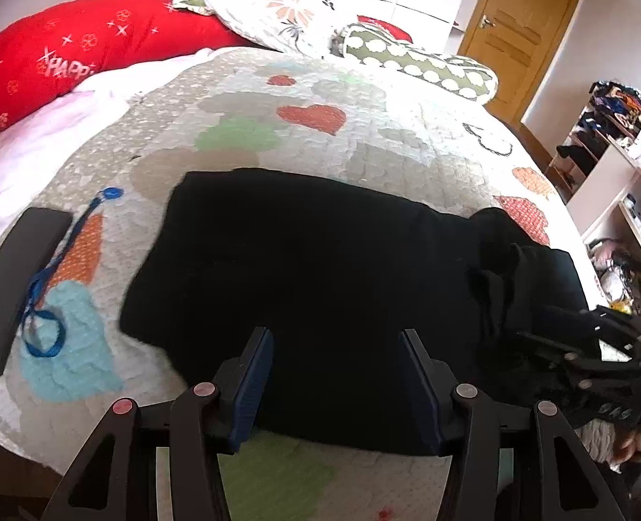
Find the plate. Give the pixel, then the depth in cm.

I can't tell, because I don't see any plate.

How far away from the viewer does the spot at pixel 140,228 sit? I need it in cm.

Approximately 19.4 cm

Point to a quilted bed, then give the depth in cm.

319,82, 41.2 cm

